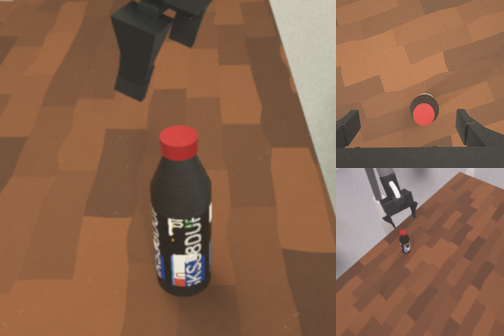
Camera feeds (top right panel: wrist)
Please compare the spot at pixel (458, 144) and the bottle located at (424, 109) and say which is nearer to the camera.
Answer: The bottle located at (424, 109).
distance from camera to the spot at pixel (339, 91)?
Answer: 36.1 cm.
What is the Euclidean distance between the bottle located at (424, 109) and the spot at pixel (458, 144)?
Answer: 21.2 cm.
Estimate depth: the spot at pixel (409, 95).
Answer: 35.1 cm.
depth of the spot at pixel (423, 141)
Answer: 34.5 cm.
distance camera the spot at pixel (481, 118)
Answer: 33.9 cm.
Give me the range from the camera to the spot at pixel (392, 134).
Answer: 34.9 cm.
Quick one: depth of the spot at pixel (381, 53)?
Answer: 35.9 cm.
